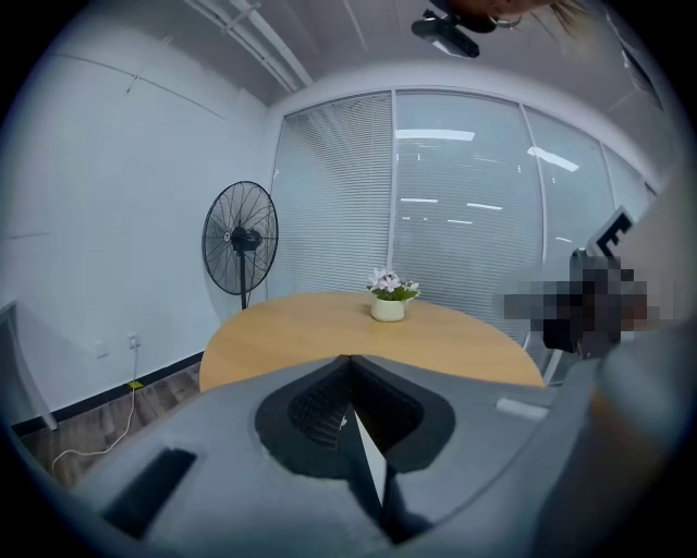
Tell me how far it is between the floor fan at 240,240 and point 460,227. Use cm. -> 149.9 cm
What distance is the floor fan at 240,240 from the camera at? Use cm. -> 101.9 cm
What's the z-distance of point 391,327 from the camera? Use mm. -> 536 mm
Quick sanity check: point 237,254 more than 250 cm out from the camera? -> nope
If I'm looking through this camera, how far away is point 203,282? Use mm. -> 1091 mm
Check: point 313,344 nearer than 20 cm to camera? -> nope
